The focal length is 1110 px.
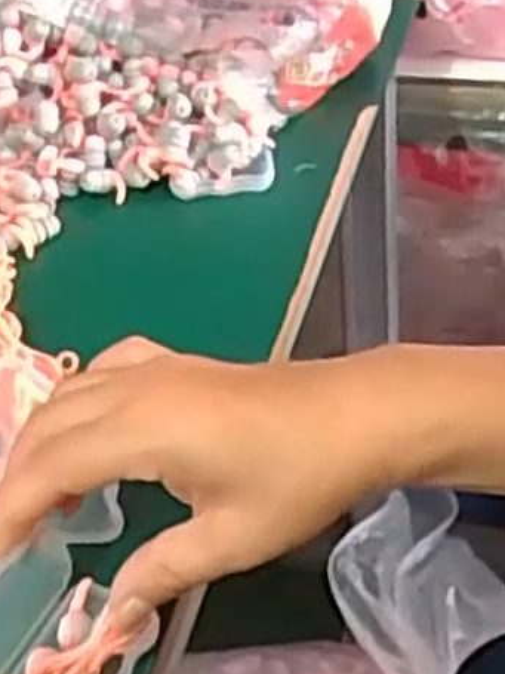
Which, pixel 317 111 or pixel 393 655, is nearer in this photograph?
pixel 317 111

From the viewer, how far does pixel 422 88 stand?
32.08 inches

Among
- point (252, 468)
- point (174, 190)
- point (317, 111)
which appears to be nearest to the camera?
point (252, 468)

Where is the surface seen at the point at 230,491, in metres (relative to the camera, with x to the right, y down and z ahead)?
(-0.007, 0.047, 0.351)

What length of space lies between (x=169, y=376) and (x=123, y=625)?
0.271ft

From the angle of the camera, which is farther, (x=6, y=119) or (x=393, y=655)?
(x=393, y=655)

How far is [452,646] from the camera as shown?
0.994 meters

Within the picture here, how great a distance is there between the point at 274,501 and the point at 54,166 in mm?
299

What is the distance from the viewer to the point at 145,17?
62.9 centimetres

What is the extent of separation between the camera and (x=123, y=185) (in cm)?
58.5

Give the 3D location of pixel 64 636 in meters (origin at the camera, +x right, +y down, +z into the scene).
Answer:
(-0.063, 0.099, 0.383)

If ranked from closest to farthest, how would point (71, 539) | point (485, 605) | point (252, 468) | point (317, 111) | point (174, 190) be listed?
point (252, 468)
point (71, 539)
point (174, 190)
point (317, 111)
point (485, 605)

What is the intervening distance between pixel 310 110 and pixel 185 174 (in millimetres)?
104

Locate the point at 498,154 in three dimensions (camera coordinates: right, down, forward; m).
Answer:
(0.184, -0.137, 0.831)

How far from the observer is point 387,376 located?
0.372 metres

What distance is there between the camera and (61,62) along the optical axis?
23.99 inches

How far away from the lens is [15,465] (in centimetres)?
36.2

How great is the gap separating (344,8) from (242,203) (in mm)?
121

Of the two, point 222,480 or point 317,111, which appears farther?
point 317,111

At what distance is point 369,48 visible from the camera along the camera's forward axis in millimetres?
651

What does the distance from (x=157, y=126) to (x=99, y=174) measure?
0.043m

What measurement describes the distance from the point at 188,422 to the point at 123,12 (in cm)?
36.1

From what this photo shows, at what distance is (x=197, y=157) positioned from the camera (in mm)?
584
